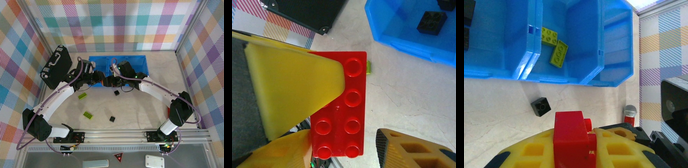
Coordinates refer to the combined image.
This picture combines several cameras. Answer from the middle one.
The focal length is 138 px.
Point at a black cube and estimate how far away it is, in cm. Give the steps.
Pixel: (431, 21)
Edge pixels: (422, 17), (441, 27)
Apparent size = √((441 - 422)² + (27 - 17)²) = 21 px
True size ≈ 3.6 cm
Depth = focal length × true size / apparent size = 138 × 3.6 / 21 = 23.7 cm
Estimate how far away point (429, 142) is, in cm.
7.0
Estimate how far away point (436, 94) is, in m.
0.233
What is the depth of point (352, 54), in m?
0.070
